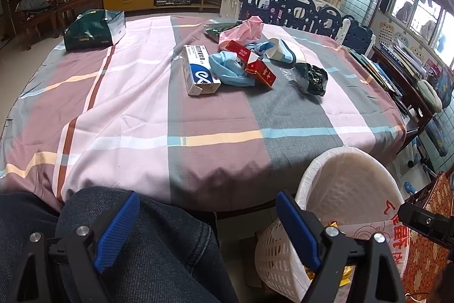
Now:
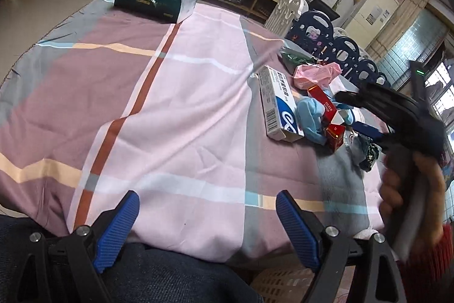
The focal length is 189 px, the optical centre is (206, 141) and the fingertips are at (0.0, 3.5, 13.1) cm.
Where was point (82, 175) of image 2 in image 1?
[57, 156]
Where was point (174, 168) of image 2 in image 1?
[107, 133]
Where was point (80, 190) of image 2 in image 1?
[58, 166]
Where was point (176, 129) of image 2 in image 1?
[112, 112]
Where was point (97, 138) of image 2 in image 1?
[63, 132]
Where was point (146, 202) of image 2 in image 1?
[93, 158]
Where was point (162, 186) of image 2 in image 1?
[102, 146]
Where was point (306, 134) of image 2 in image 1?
[224, 81]
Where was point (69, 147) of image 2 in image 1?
[48, 142]
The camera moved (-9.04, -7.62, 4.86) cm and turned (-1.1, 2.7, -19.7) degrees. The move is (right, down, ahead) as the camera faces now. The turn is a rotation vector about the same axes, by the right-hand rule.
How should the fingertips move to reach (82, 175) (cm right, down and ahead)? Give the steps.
Same point in image 1: (57, 156)
Lens distortion: too large to triangulate
Depth by eye ~ 12.2 cm
Right of the camera ~ -9.7 cm
Down from the camera ~ 2.6 cm
From the fingertips = (right, down, depth) - fingertips = (-9.7, 2.6, 12.2) - (0.0, 3.5, 13.1) = (-9.7, -0.9, -0.9) cm
Is that point where the fingertips would close? no
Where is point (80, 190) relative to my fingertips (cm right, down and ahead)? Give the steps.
Same point in image 1: (58, 166)
Lens distortion: too large to triangulate
Depth by eye ~ 11.9 cm
Right of the camera ~ -9.8 cm
Down from the camera ~ 3.8 cm
From the fingertips = (right, down, depth) - fingertips = (-9.8, 3.8, 11.9) - (0.0, 3.5, 13.1) = (-9.8, 0.3, -1.2) cm
Is that point where the fingertips would close? no
